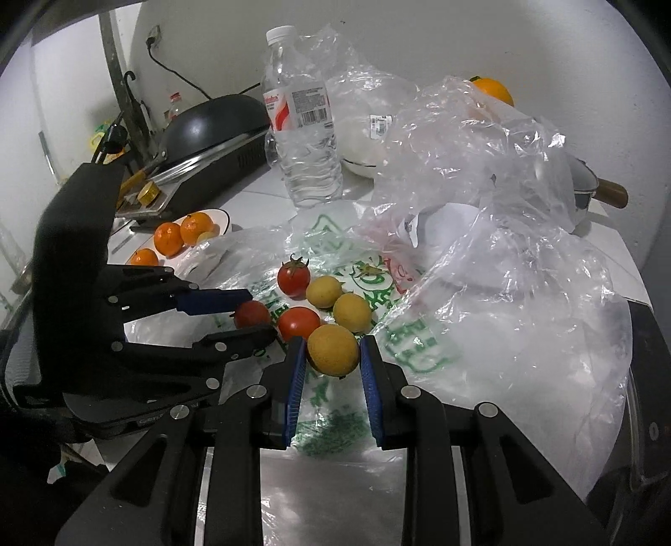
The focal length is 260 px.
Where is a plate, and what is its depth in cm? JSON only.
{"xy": [224, 216], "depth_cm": 29.6}
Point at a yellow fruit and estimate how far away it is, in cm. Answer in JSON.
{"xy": [333, 349], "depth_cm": 11.2}
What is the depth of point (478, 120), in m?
0.12
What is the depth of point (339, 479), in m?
0.10
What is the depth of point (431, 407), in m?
0.07
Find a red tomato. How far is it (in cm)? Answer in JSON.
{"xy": [251, 314], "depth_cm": 17.6}
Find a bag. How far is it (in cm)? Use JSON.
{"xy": [414, 336], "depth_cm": 15.8}
